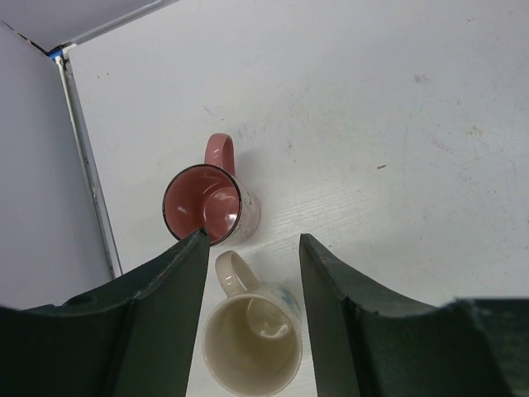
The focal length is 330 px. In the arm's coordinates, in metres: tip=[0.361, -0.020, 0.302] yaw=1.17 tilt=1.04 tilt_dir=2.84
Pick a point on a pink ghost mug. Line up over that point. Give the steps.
Pink ghost mug: at (204, 196)
Where the gripper would land: (296, 246)
Offset right in the image ≈ -0.116 m
Offset up in the image ≈ 0.063 m
Image right, in the arm's axes = (cos(yaw), sin(yaw)) = (cos(1.17), sin(1.17)) = (0.390, 0.921)
Image up, in the arm's axes = (-sin(yaw), cos(yaw)) = (-0.921, 0.390)
Move = offset right · image right + offset up · image up = -0.116 · (0.390, 0.921) + 0.063 · (-0.921, 0.390) = (-0.103, -0.082) m
New position = tip + move = (0.361, -0.020) + (-0.103, -0.082) = (0.258, -0.102) m
Length of the move = √((-0.103)² + (-0.082)²) = 0.132 m
Lined up before the move (within 0.02 m)? 0.132 ≥ 0.02, so no
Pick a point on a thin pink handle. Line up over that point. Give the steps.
Thin pink handle: at (219, 149)
Where the gripper would land: (296, 246)
Offset right in the image ≈ -0.073 m
Offset up in the image ≈ 0.101 m
Image right, in the arm's axes = (cos(yaw), sin(yaw)) = (cos(1.17), sin(1.17)) = (0.390, 0.921)
Image up, in the arm's axes = (-sin(yaw), cos(yaw)) = (-0.921, 0.390)
Move = offset right · image right + offset up · image up = -0.073 · (0.390, 0.921) + 0.101 · (-0.921, 0.390) = (-0.121, -0.028) m
New position = tip + move = (0.361, -0.020) + (-0.121, -0.028) = (0.240, -0.048) m
Length of the move = √((-0.121)² + (-0.028)²) = 0.124 m
Lined up before the move (within 0.02 m)? 0.124 ≥ 0.02, so no
